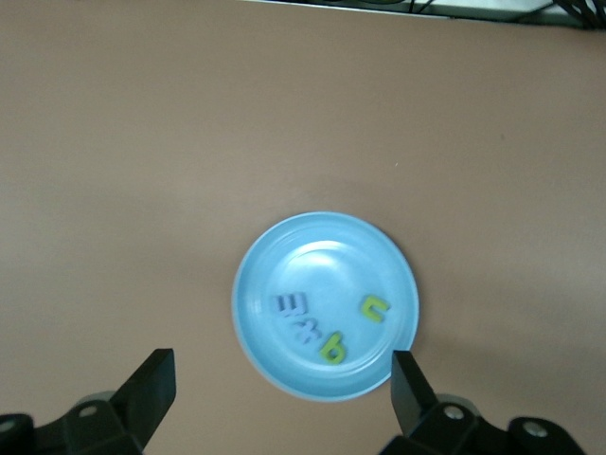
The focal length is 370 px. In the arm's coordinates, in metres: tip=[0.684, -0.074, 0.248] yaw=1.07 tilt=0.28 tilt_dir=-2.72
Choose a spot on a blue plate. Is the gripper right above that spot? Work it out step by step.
Blue plate: at (325, 302)
Where the gripper would land: (348, 304)
Offset right in the image ~ -0.026 m
Offset up in the image ~ 0.002 m
Image right, in the arm's axes = (cos(yaw), sin(yaw)) = (cos(1.07), sin(1.07)) = (0.480, 0.877)
Image up, in the arm's axes = (-sin(yaw), cos(yaw)) = (-0.877, 0.480)
Move = offset right * image right + offset up * image up = -0.026 * (0.480, 0.877) + 0.002 * (-0.877, 0.480) = (-0.014, -0.022) m
Goal = tip + move = (0.684, -0.074) + (-0.014, -0.022) = (0.670, -0.096) m
Distance to move = sqrt((-0.014)**2 + (-0.022)**2) = 0.026 m
Lined up (within 0.02 m)? 0.026 >= 0.02, so no
